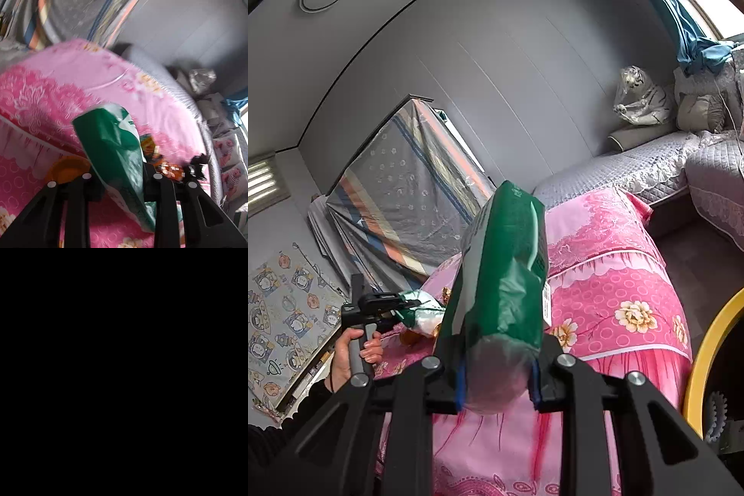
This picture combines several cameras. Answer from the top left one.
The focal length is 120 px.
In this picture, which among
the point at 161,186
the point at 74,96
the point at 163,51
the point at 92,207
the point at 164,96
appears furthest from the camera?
the point at 163,51

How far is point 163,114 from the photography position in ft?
1.163

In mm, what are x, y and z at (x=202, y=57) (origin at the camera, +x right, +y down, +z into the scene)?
(1262, -1068, 1341)

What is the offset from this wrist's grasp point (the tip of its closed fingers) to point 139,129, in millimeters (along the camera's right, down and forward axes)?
(35, -24, 123)

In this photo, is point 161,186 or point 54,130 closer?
point 161,186

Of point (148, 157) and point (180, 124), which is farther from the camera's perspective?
point (180, 124)

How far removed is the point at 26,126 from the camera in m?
0.125

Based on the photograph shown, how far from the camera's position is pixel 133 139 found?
0.273 ft

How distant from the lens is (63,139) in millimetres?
152

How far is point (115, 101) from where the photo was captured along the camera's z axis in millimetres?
260

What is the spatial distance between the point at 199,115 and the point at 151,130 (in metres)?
1.299

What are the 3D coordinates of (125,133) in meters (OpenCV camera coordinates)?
(0.001, 0.006, 0.081)

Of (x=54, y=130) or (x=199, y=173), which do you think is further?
(x=199, y=173)

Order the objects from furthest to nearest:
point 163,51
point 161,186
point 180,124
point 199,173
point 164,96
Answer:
1. point 163,51
2. point 164,96
3. point 180,124
4. point 199,173
5. point 161,186

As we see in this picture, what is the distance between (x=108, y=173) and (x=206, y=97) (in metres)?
2.129

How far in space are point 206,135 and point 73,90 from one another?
4.154ft

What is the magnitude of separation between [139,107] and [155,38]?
1.584 m

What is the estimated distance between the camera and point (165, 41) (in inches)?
50.95

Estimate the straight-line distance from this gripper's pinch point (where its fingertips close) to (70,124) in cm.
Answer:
9.7

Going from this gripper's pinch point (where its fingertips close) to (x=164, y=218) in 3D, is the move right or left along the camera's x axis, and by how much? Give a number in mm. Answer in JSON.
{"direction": "right", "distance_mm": 23}

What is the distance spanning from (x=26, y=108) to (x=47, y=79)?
8.2 cm

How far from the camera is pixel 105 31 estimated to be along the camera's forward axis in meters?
0.890

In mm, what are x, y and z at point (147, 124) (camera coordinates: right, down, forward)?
(57, 2, 279)

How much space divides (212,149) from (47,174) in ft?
4.353

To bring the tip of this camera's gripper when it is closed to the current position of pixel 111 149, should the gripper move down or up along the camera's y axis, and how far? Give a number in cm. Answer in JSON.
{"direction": "up", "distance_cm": 1.9}

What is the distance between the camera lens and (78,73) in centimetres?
24.4

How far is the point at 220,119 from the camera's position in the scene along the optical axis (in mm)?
1256
